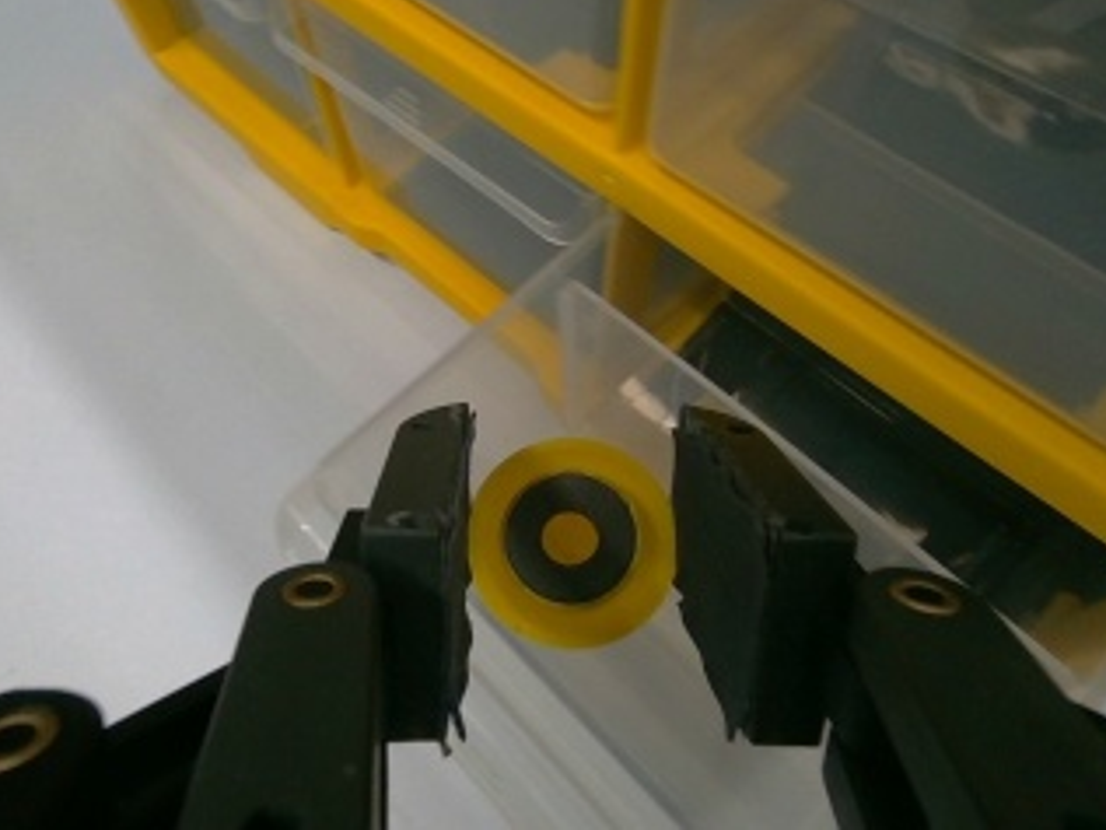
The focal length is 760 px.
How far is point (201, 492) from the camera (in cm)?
25.3
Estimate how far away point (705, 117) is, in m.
0.128
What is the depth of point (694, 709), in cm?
21.1
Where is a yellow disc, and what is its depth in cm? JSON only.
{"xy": [596, 621], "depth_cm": 8.9}
